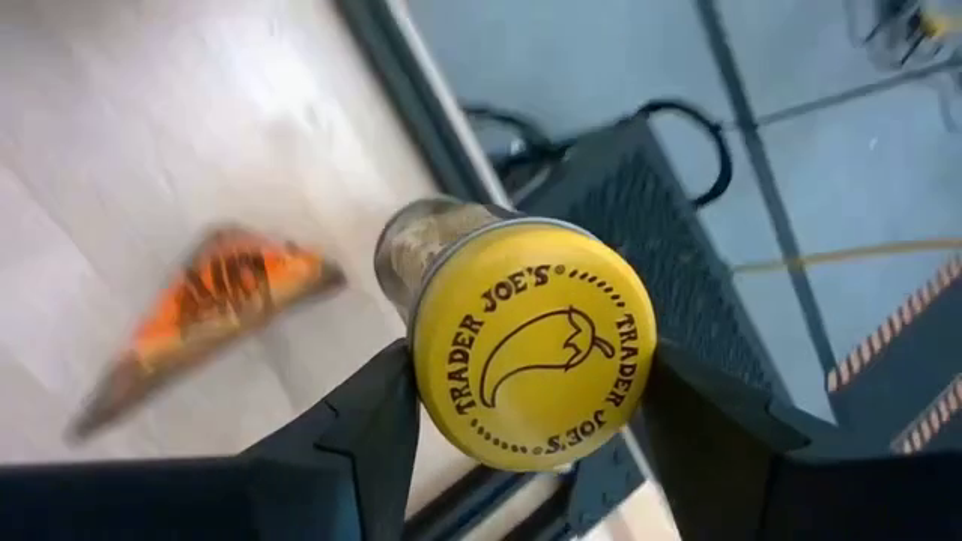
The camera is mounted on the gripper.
Operator: Tell me how wide the yellow lid is. (Unit: cm)
Robot: 4.5 centimetres
